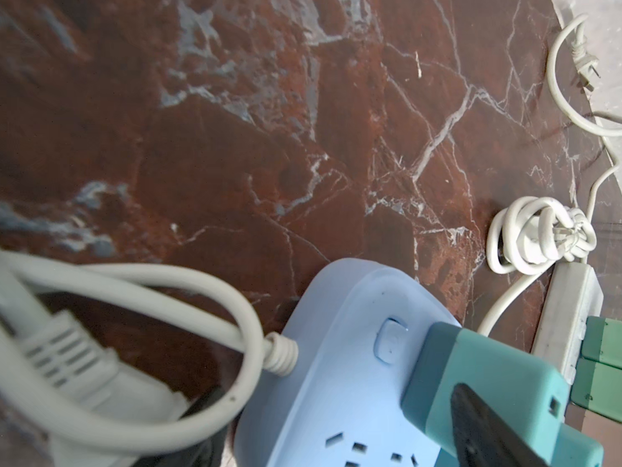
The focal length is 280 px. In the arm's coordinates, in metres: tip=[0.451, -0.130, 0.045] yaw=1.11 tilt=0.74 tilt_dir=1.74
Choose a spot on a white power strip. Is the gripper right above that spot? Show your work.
White power strip: pixel (574, 301)
Going straight down, the gripper lands at: (335, 401)
Gap right in the image ≈ 0.299 m
Gap up in the image ≈ -0.018 m (as if seen from straight overhead; perspective puts the point's pixel above the landing spot)
Image right, in the arm's axes = (cos(yaw), sin(yaw)) = (cos(1.11), sin(1.11)) = (0.445, 0.896)
Image up, in the arm's axes = (-sin(yaw), cos(yaw)) = (-0.896, 0.445)
Move = gap right × image right + gap up × image up = 0.299 × (0.445, 0.896) + (-0.018) × (-0.896, 0.445) = (0.149, 0.260) m
New position = tip + move = (0.451, -0.130) + (0.149, 0.260) = (0.600, 0.130) m
Length of the move = √(0.149² + 0.260²) = 0.300 m
Lined up (within 0.02 m)? 0.300 ≥ 0.02, so no
